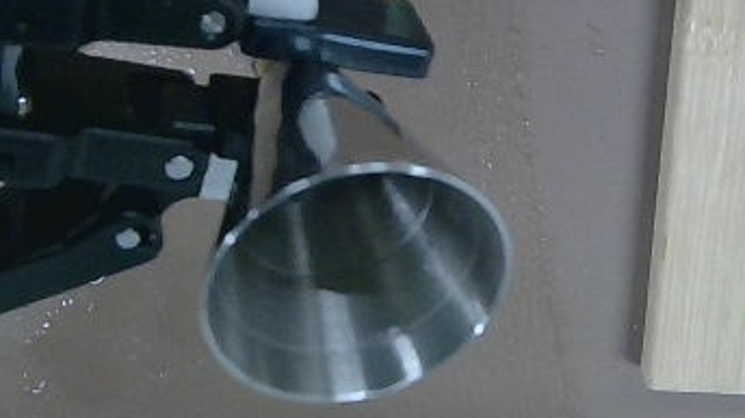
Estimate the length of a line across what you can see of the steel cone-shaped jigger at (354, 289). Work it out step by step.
Physical span: about 4.9 cm
Opposite edges: (324, 401), (399, 126)
Span in pixels = sqrt((399 - 324)^2 + (401 - 126)^2) = 285 px
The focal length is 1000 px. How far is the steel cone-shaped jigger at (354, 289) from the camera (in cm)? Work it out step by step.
Distance = focal length * physical span / span in pixels = 1000 * 4.9 / 285 = 17.2 cm
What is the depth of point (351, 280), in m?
0.18
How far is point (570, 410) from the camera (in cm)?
42.1
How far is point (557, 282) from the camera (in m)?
0.40
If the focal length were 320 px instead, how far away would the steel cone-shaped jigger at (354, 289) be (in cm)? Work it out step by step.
Distance = focal length * physical span / span in pixels = 320 * 4.9 / 285 = 5.5 cm
